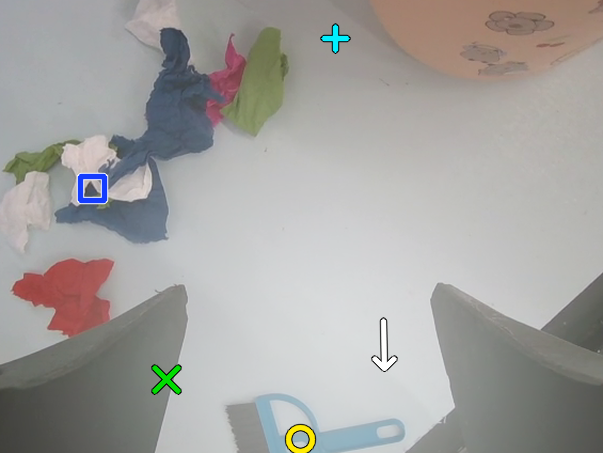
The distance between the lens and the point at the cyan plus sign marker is 35.7 centimetres.
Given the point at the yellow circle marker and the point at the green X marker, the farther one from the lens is the point at the yellow circle marker.
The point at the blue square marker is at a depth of 37.6 centimetres.
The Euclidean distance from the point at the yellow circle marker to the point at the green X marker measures 28.5 centimetres.
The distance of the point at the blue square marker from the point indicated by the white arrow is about 30.5 centimetres.
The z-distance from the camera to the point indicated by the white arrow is 36.1 centimetres.
